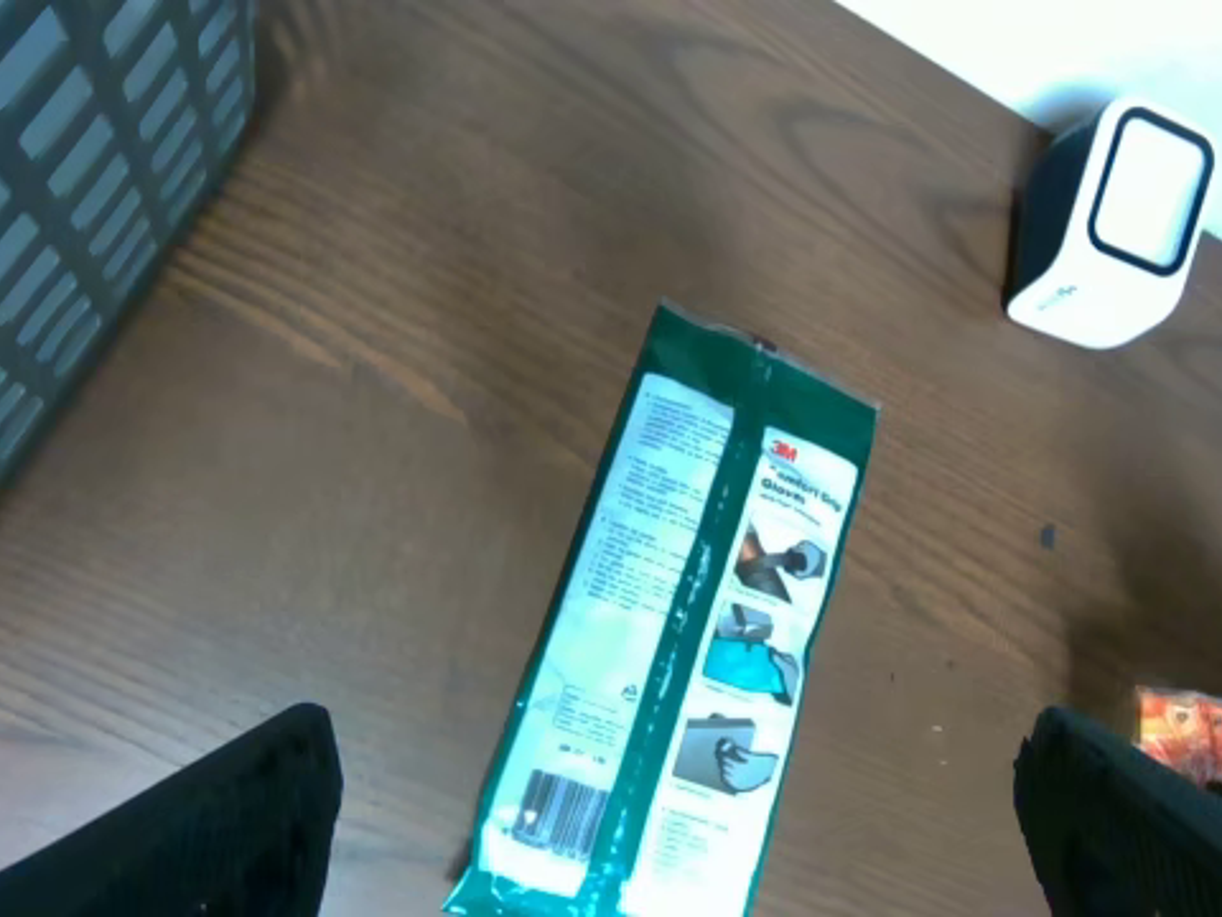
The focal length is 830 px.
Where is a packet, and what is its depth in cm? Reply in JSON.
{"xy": [630, 798], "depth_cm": 37.1}
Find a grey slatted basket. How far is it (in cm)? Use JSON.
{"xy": [52, 113], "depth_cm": 20.9}
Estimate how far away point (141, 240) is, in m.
0.30
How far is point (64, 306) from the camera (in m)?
0.27
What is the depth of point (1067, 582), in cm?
49.2
